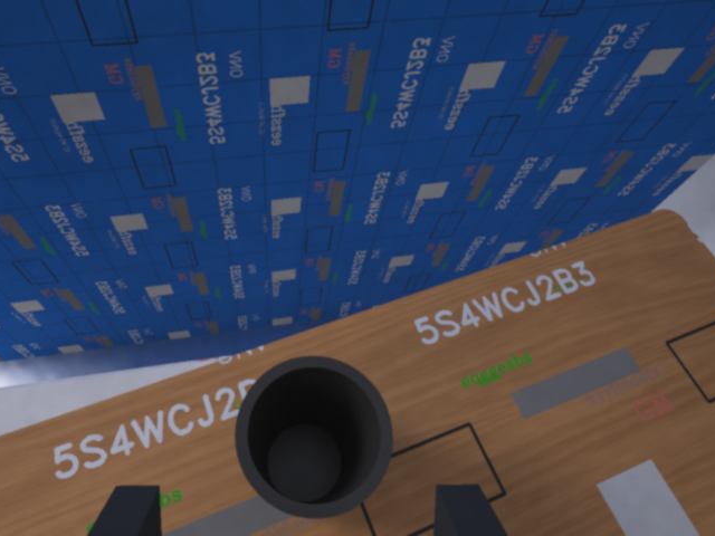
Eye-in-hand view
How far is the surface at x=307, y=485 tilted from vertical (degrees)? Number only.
90

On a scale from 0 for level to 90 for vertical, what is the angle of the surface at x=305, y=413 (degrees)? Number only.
85

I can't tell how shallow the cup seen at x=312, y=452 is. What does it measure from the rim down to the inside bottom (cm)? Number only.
6.5

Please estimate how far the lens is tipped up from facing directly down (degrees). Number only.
29

